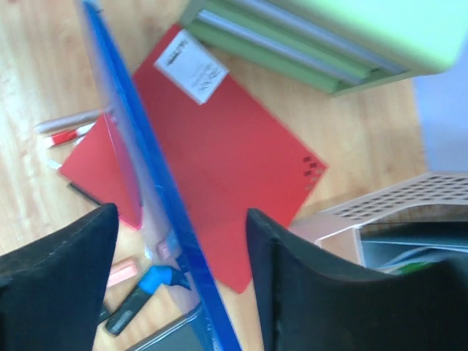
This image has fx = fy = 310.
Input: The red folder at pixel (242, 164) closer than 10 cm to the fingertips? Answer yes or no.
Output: no
